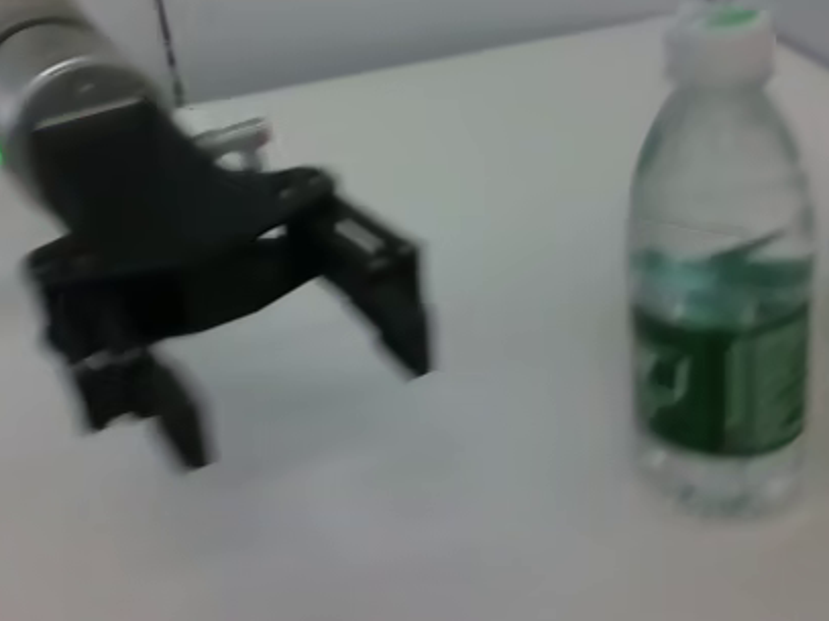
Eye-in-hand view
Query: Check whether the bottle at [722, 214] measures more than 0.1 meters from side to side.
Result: no
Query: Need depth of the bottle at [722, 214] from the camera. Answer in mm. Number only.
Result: 382
